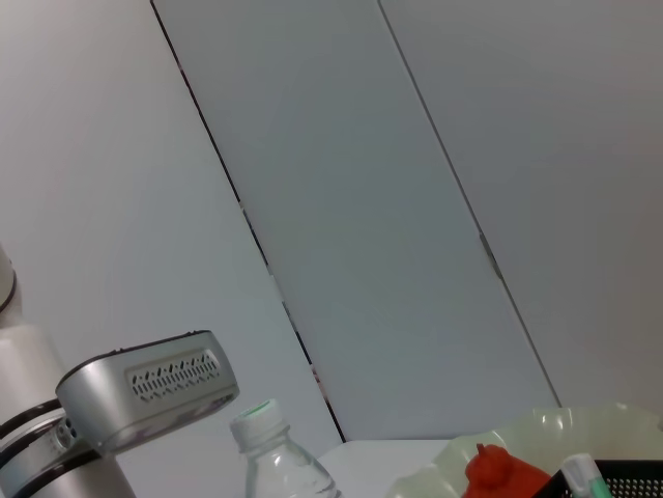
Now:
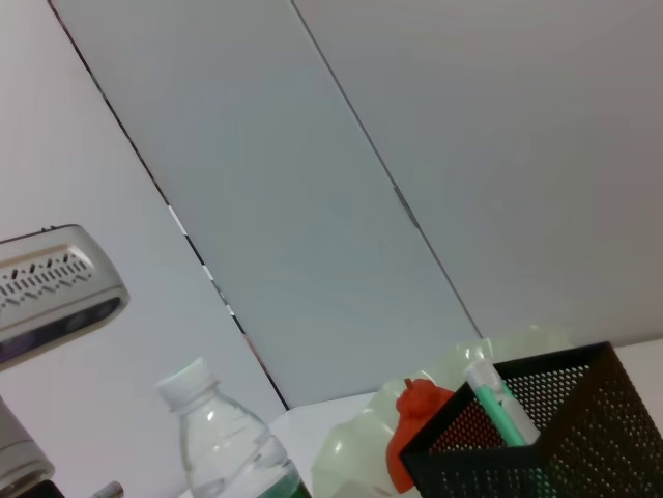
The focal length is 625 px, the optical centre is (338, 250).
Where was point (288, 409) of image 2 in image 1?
[344, 441]
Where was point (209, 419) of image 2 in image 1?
[276, 464]
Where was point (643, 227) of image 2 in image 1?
out of view
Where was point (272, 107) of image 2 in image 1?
[363, 141]
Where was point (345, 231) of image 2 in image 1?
[423, 272]
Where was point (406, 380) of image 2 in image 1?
[478, 445]
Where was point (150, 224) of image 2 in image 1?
[229, 241]
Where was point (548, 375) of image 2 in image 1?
[655, 483]
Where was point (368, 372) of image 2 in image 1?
[431, 418]
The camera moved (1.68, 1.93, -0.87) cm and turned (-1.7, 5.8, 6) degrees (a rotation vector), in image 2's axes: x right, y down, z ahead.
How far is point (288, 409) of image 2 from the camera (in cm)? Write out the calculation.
In image 1: (344, 441)
Lens distortion: small
Without the rotation = (344, 441) rotated by (1.7, -5.8, -6) degrees = (300, 423)
Disparity in y = 423 - 409 = 14 px
Pixels from centre = 423 - 250 = 173 px
Depth = (focal length × move down - pixels from centre × move ahead) / disparity = (625 × 1.93 - 173 × (-0.87)) / 14 = (1206.25 - (-150.51)) / 14 = 1356.76 / 14 = 96.9 cm
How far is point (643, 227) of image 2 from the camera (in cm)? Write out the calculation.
In image 1: out of view, so can't triangulate
Estimated depth ≈ 50.3 cm
